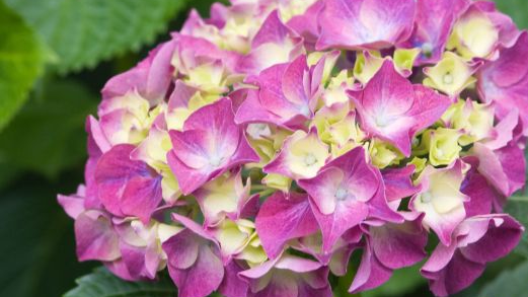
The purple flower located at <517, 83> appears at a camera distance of 46.0 cm.
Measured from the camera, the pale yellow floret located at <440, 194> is 42.2 cm away.
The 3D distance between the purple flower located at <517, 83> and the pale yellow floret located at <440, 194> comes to 5.7 cm.
